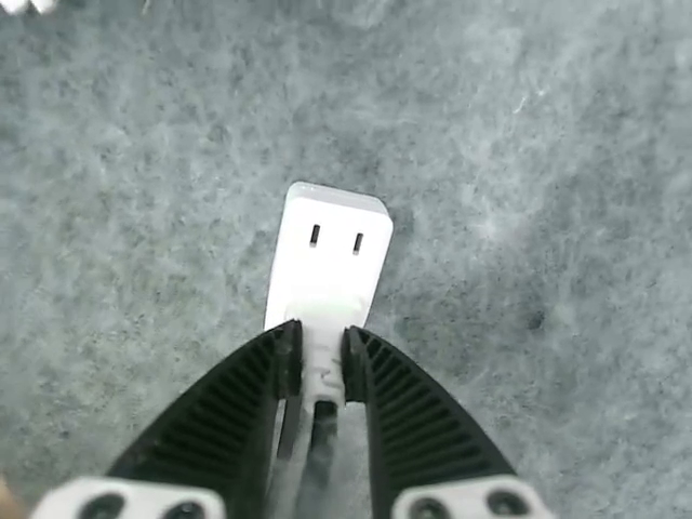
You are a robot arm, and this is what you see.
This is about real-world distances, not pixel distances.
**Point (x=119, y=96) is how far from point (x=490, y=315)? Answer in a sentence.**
A straight line from point (x=490, y=315) to point (x=119, y=96) would be 125 millimeters long.

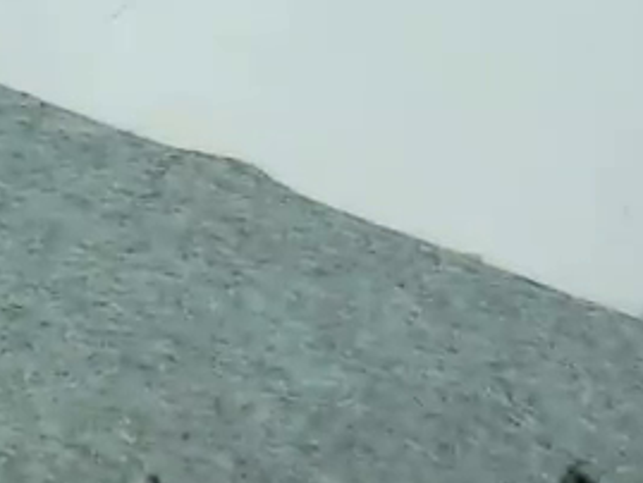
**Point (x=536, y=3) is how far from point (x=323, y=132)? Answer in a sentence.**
A straight line from point (x=323, y=132) to point (x=536, y=3) would be 96 millimeters long.

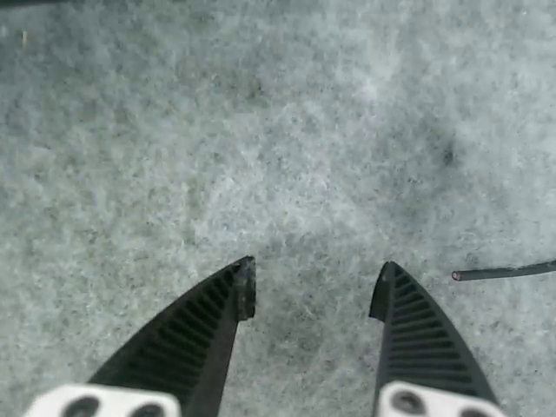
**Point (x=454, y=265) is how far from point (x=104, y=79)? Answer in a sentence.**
A straight line from point (x=104, y=79) to point (x=454, y=265) would be 145 millimeters long.

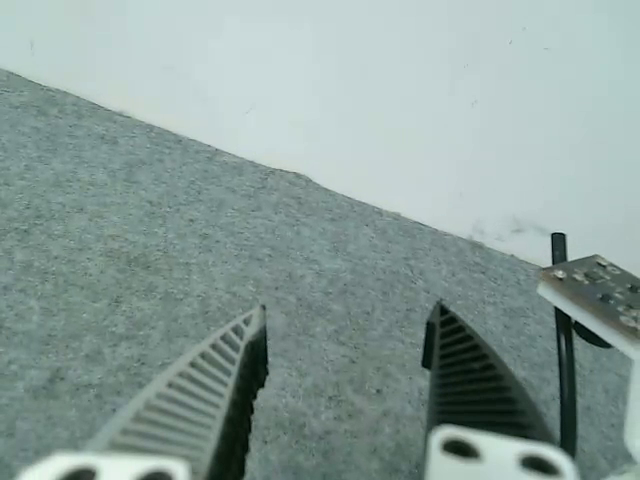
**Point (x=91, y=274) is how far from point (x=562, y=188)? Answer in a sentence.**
A straight line from point (x=562, y=188) to point (x=91, y=274) would be 387 millimeters long.

